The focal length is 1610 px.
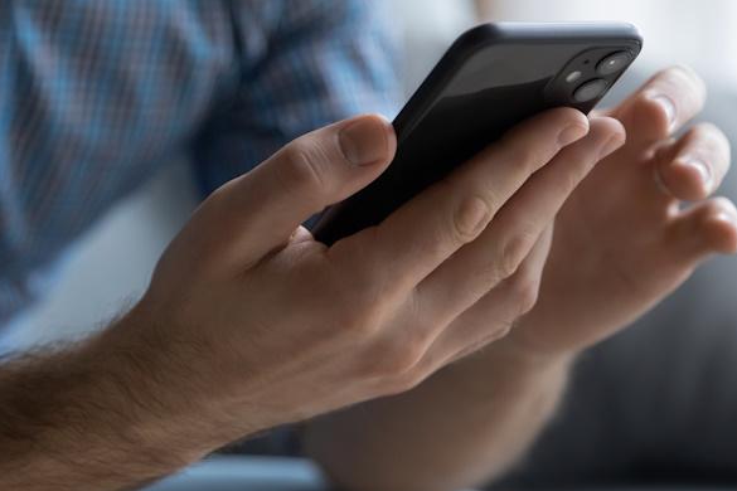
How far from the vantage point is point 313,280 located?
0.71 m

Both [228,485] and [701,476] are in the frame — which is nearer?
[228,485]

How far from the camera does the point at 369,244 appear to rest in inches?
28.0

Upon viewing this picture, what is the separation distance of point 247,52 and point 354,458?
1.04 ft

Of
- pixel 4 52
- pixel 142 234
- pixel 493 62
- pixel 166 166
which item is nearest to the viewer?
pixel 493 62

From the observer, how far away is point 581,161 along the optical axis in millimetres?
742

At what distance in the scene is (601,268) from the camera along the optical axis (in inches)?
36.3

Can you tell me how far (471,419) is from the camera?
3.45 ft

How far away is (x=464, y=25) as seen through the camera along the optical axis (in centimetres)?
191

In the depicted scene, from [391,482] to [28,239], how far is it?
12.8 inches

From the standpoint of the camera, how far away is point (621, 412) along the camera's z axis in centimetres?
164

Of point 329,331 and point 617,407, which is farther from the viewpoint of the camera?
point 617,407

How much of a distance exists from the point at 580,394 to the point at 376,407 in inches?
22.7

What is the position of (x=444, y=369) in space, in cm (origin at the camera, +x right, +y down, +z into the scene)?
(5, 8, 106)

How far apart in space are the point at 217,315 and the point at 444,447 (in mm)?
375

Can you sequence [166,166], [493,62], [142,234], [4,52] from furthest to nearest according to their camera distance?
[142,234] > [166,166] > [4,52] > [493,62]

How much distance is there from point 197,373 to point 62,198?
1.56ft

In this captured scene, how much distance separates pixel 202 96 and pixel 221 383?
487 millimetres

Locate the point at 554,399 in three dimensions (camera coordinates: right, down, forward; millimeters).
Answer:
(125, 104, 1093)

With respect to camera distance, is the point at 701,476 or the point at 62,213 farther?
the point at 701,476

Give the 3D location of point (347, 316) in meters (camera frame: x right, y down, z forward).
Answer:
(-0.01, 0.03, 0.71)

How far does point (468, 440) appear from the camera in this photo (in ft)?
3.48

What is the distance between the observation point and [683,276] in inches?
35.7
